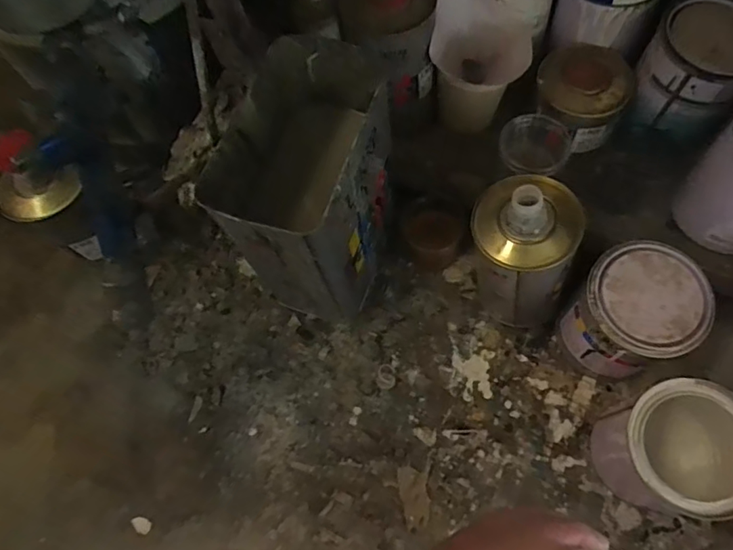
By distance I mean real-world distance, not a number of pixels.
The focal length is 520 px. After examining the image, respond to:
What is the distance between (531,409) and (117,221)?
1.446 ft

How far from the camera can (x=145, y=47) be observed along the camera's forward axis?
0.38m

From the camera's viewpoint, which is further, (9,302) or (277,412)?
(9,302)

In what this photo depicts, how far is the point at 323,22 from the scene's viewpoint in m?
0.54

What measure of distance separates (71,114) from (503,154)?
0.38 meters

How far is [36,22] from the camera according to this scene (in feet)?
1.06

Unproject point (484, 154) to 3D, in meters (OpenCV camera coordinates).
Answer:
(0.146, -0.148, 0.630)

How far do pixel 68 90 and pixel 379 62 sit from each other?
281mm

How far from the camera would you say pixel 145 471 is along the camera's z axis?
1.853 ft

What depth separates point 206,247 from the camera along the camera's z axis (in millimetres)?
670

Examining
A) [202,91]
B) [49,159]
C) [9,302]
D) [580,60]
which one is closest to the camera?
[49,159]

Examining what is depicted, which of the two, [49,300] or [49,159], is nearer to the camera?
[49,159]

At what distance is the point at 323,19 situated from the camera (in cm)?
53.5

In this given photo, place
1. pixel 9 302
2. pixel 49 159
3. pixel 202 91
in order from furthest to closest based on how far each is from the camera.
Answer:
pixel 9 302, pixel 202 91, pixel 49 159

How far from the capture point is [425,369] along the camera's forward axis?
1.911 ft

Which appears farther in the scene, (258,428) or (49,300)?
(49,300)

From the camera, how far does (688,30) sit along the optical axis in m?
0.49

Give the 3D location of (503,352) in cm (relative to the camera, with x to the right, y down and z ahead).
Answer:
(15.6, 8.8, 57.7)

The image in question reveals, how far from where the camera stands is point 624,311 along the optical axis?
0.44m

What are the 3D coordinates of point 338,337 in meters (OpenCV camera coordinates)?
(-0.032, 0.074, 0.607)

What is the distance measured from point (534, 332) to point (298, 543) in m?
0.34

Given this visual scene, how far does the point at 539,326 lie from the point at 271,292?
0.32 meters

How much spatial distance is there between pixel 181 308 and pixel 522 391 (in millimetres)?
413
